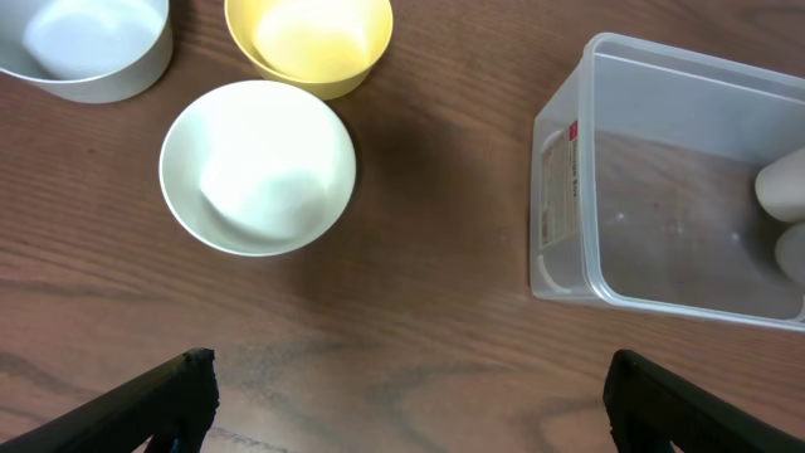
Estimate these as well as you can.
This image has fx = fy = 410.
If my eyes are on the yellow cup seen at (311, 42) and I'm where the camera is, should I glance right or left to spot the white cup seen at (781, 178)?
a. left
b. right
b.
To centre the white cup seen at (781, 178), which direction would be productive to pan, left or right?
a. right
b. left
a.
